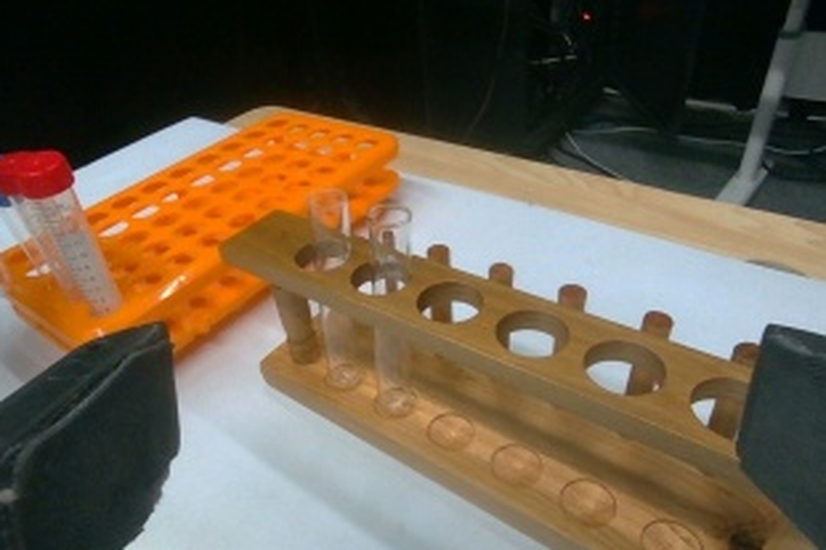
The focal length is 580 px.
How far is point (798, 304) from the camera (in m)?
0.301
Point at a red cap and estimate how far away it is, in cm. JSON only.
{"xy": [27, 174], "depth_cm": 22.5}
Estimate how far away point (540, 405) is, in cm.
24.9
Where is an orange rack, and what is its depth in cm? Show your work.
Position in the image: (160, 224)
Edge pixels: (40, 329), (395, 142)
Size in pixels = √((395 − 40)² + (329 − 142)²) = 401 px
Actual size ≈ 24.1 cm
Depth = focal length × actual size / size in pixels = 580 × 24.1 / 401 = 34.9 cm
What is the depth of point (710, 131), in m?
1.835
